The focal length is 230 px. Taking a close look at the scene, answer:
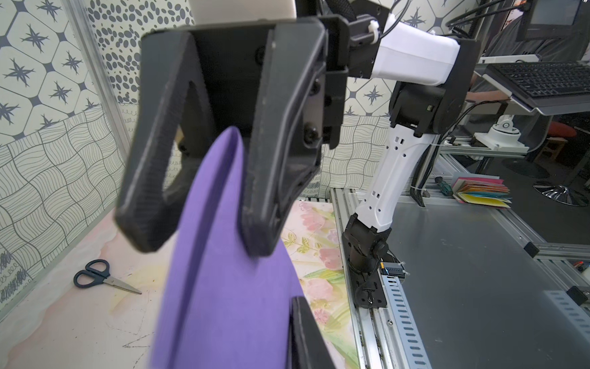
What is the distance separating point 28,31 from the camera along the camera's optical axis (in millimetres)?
475

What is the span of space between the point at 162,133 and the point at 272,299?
5.9 cm

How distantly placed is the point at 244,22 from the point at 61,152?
759 mm

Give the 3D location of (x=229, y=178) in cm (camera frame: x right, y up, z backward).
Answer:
(-1.8, 0.1, -5.9)

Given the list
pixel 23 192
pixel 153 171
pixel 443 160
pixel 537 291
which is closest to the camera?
pixel 153 171

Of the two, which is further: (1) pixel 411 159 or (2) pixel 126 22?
(2) pixel 126 22

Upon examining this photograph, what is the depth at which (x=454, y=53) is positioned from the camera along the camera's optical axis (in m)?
0.32

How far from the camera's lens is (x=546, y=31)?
18.70 inches

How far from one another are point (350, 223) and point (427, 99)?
0.26m

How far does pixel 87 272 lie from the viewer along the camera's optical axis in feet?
1.66

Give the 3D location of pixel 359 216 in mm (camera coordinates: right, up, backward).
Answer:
(133, -61, -476)

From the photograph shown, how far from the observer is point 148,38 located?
0.09 meters

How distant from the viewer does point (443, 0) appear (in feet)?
1.82

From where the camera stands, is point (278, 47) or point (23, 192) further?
point (23, 192)

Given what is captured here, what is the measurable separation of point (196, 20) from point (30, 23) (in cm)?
72.1

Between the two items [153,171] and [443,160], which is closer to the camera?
[153,171]

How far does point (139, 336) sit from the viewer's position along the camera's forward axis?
424 millimetres

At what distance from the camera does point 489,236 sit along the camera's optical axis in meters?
0.69

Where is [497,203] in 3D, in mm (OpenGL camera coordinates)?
(660, -59, -776)

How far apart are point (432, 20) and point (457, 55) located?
1.160 feet

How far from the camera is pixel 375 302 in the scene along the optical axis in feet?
1.66

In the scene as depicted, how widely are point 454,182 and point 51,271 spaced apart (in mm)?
1220

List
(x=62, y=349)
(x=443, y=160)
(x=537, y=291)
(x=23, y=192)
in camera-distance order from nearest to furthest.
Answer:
1. (x=62, y=349)
2. (x=23, y=192)
3. (x=537, y=291)
4. (x=443, y=160)
